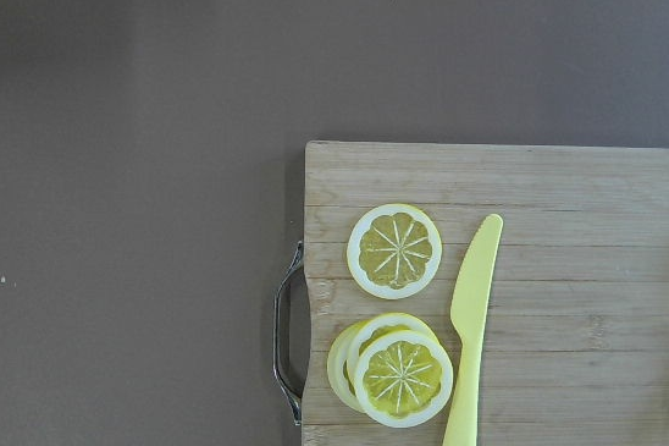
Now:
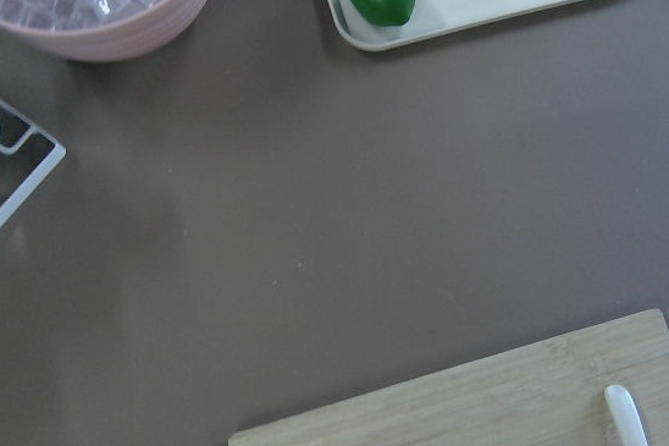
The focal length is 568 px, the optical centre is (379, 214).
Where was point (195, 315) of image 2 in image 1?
[298, 4]
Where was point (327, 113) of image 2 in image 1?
out of view
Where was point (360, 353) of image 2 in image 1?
[466, 101]
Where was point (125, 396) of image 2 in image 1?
[203, 67]
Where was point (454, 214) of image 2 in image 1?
out of view
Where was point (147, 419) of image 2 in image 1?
[222, 99]
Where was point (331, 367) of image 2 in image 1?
[431, 106]
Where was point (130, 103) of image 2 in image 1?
out of view
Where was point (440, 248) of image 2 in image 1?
[586, 15]
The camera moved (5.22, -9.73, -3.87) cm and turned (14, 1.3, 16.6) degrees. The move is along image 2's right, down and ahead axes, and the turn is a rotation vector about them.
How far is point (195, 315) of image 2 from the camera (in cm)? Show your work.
In image 1: (298, 4)
Lens distortion: small
Corrected for the turn = (298, 4) rotated by (-14, -1.3, -16.6) degrees = (255, 181)
Parallax in y = 181 - 315 = -134 px
Pixels from centre = 181 - 214 = -33 px
Depth = (focal length * move down - pixels from centre * move ahead) / parallax = (568 * (-9.73) - (-33) * (-3.87)) / (-134) = (-5526.64 - 127.71) / (-134) = -5654.35 / (-134) = 42.2 cm
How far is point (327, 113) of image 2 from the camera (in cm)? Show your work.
In image 1: out of view, so can't triangulate
Depth ~ 47.1 cm
